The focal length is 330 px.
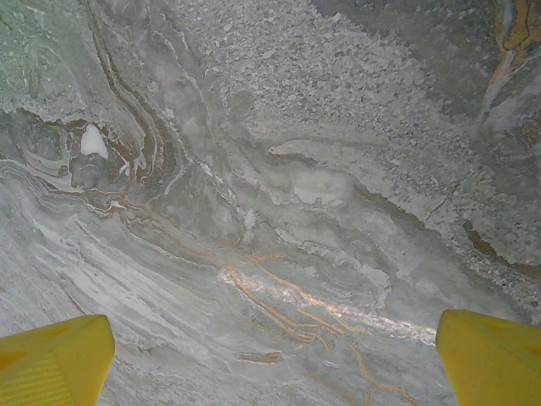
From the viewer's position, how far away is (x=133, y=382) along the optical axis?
211 mm

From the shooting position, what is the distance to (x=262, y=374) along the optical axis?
168mm

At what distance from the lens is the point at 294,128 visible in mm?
137

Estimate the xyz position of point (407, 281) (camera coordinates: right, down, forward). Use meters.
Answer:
(0.054, 0.031, 0.130)

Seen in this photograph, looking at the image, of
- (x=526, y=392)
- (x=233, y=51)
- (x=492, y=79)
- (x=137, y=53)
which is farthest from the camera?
(x=137, y=53)

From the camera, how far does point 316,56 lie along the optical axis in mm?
128

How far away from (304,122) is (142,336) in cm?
16.0

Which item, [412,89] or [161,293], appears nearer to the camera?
[412,89]

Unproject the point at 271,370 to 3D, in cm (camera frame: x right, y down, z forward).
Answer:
(0.0, 8.4, 16.5)

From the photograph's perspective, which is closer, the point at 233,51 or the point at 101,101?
the point at 233,51

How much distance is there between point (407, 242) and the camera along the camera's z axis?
5.00 inches

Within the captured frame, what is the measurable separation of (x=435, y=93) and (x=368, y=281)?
0.076 m

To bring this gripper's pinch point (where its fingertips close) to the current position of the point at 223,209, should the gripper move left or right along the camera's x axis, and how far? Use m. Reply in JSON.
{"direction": "left", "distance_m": 0.024}

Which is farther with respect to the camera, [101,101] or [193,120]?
[101,101]

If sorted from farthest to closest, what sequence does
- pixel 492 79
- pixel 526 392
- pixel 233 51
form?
pixel 233 51 > pixel 492 79 > pixel 526 392

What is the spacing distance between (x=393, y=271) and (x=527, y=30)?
0.091 metres

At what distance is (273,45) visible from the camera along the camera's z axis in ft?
0.439

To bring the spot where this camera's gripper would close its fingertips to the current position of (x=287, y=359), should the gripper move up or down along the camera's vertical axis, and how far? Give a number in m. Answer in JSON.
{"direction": "down", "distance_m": 0.040}

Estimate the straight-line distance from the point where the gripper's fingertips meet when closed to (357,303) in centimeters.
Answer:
5.9

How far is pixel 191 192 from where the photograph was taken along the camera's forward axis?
0.538 feet

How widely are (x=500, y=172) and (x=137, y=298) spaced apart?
0.190m

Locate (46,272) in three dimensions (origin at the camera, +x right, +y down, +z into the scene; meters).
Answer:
(-0.156, 0.048, 0.227)

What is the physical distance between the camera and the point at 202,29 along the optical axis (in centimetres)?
14.5

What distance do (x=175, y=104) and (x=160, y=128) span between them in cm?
1.5

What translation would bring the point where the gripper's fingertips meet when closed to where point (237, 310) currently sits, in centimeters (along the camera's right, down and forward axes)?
(-1.8, 1.9, 7.3)

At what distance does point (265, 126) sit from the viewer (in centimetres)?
14.2
